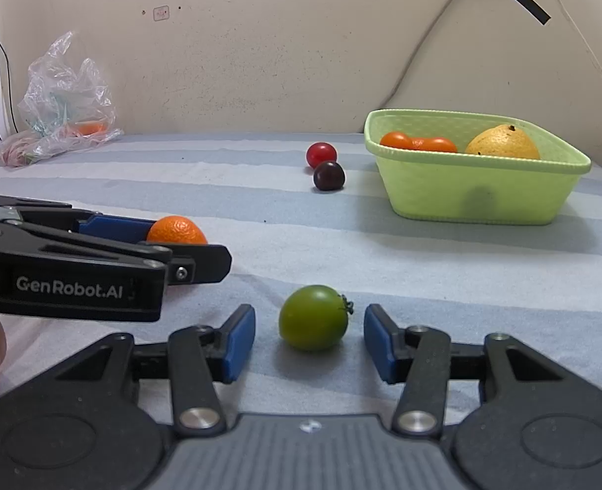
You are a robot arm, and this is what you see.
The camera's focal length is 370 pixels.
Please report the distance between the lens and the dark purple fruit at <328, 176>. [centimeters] 29.7 cm.
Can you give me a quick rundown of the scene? A gripper is positioned around a small round green fruit on a striped cloth, with another gripper at the left near an orange fruit. Farther back there are two small round items, one red and one dark, plus a light green basket holding fruit. A clear plastic bag sits at the back left by a pale wall.
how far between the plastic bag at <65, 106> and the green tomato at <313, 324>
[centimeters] 67.0 cm.
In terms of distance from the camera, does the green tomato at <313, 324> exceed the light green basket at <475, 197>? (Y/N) N.
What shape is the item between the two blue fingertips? It's round, roughly like a ball.
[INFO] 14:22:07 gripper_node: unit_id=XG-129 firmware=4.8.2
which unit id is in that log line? XG-129
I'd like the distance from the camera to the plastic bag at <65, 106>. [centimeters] 55.3 cm.
